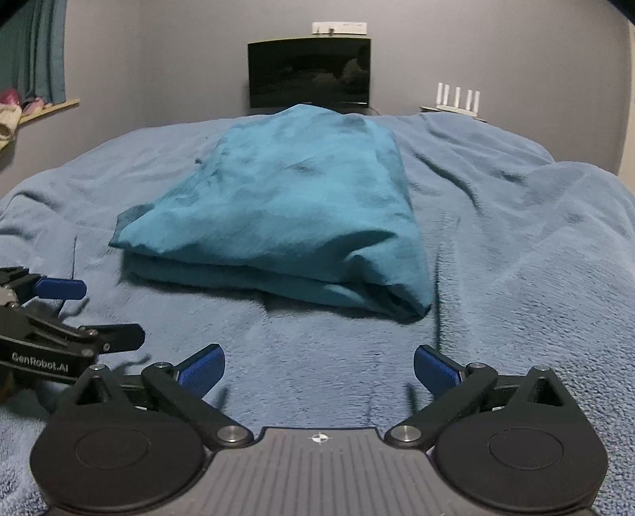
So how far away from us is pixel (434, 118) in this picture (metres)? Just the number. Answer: 0.838
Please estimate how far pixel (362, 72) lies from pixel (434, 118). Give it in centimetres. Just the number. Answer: 104.3
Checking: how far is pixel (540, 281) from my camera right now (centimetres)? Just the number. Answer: 20.5
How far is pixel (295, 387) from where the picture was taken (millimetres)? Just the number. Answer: 155
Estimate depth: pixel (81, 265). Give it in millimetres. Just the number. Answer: 255
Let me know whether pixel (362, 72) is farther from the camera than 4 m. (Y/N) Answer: N
